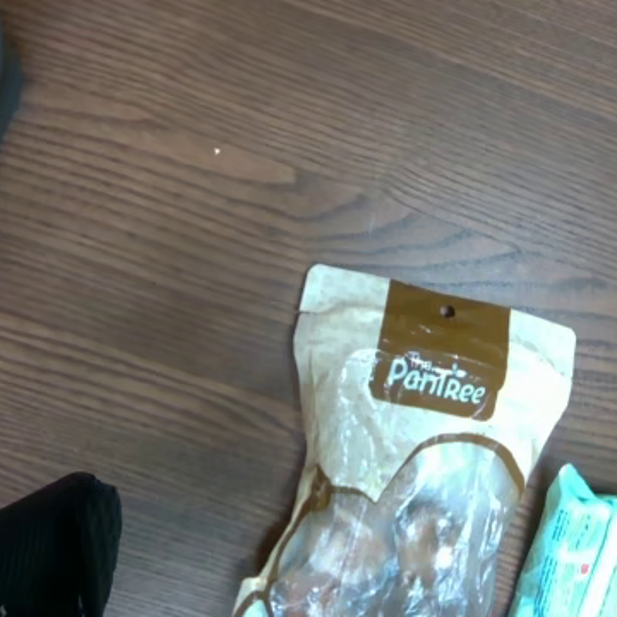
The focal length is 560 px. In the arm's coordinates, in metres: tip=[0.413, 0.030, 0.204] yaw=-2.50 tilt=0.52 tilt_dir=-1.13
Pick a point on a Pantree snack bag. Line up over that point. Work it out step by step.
Pantree snack bag: pixel (437, 371)
Where the gripper would land: (332, 396)
Gap right in the image ≈ 0.053 m
Gap up in the image ≈ 0.013 m
Image right, in the arm's axes = (cos(yaw), sin(yaw)) = (cos(-2.50), sin(-2.50)) = (-0.801, -0.598)
Image up, in the arm's axes = (-sin(yaw), cos(yaw)) = (0.598, -0.801)
Move = gap right × image right + gap up × image up = 0.053 × (-0.801, -0.598) + 0.013 × (0.598, -0.801) = (-0.035, -0.042) m
Goal = tip + move = (0.413, 0.030) + (-0.035, -0.042) = (0.378, -0.012) m
Length of the move = √((-0.035)² + (-0.042)²) = 0.055 m
Lined up before moving (within 0.02 m)? 0.055 ≥ 0.02, so no
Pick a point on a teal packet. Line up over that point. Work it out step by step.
Teal packet: pixel (587, 580)
Where the gripper would land: (332, 396)
Gap right in the image ≈ 0.133 m
Gap up in the image ≈ -0.096 m
Image right, in the arm's axes = (cos(yaw), sin(yaw)) = (cos(-2.50), sin(-2.50)) = (-0.801, -0.598)
Image up, in the arm's axes = (-sin(yaw), cos(yaw)) = (0.598, -0.801)
Move = gap right × image right + gap up × image up = 0.133 × (-0.801, -0.598) + (-0.096) × (0.598, -0.801) = (-0.164, -0.003) m
Goal = tip + move = (0.413, 0.030) + (-0.164, -0.003) = (0.249, 0.027) m
Length of the move = √((-0.164)² + (-0.003)²) = 0.164 m
Lined up before moving (within 0.02 m)? 0.164 ≥ 0.02, so no
